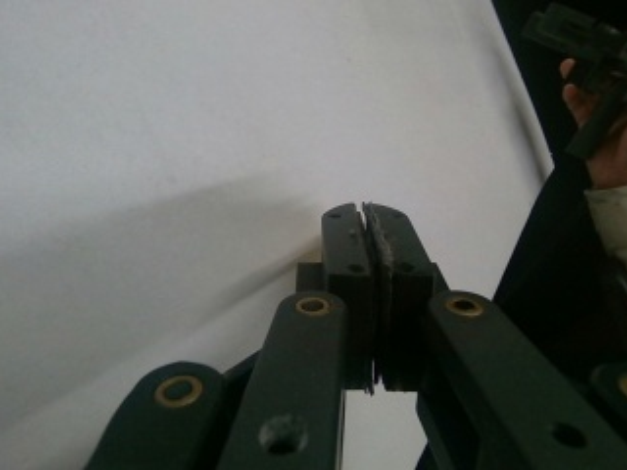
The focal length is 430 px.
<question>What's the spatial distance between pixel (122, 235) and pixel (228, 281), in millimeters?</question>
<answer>27</answer>
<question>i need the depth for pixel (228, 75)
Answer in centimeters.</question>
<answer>12.2</answer>
